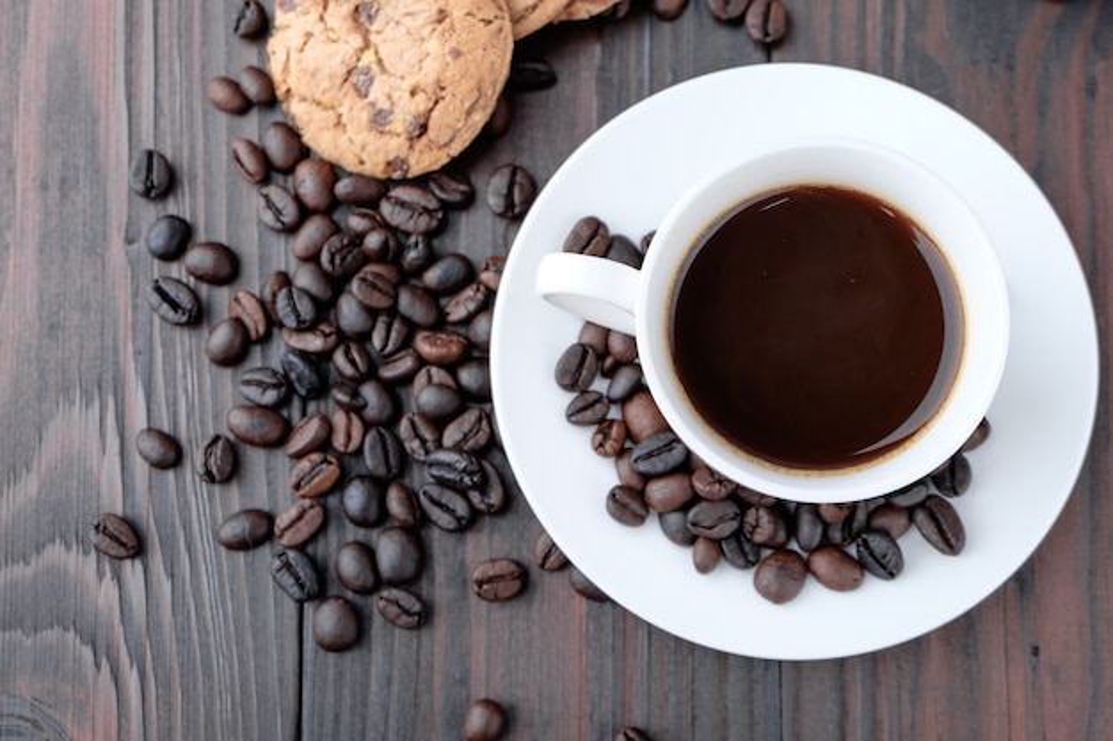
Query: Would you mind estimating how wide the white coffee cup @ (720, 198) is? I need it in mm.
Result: 81 millimetres
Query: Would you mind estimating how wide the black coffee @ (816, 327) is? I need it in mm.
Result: 66 millimetres
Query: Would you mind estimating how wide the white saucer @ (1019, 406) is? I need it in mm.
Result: 148 millimetres
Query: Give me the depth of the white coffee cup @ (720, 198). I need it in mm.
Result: 390 millimetres
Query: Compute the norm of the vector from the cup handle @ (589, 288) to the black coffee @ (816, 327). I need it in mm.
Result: 57 millimetres
